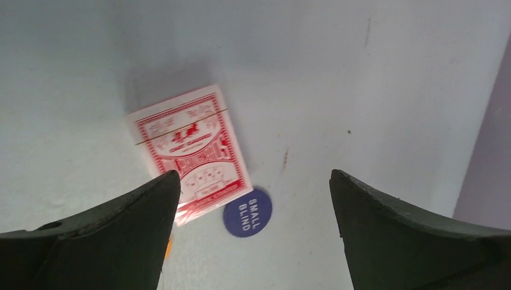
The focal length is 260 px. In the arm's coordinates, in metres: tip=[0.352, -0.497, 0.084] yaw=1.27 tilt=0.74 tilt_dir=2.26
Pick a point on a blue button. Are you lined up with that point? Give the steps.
Blue button: pixel (247, 211)
Going straight down, the gripper lands at: (225, 153)
Gap right in the image ≈ 0.024 m
Gap up in the image ≈ -0.064 m
Image right, in the arm's axes = (cos(yaw), sin(yaw)) = (cos(1.27), sin(1.27)) = (0.296, 0.955)
Image up, in the arm's axes = (-sin(yaw), cos(yaw)) = (-0.955, 0.296)
Move = gap right × image right + gap up × image up = 0.024 × (0.296, 0.955) + (-0.064) × (-0.955, 0.296) = (0.068, 0.004) m
Goal = tip + move = (0.352, -0.497) + (0.068, 0.004) = (0.420, -0.493) m
Distance to move = √(0.068² + 0.004²) = 0.068 m
Lined up (within 0.02 m)? 0.068 ≥ 0.02, so no
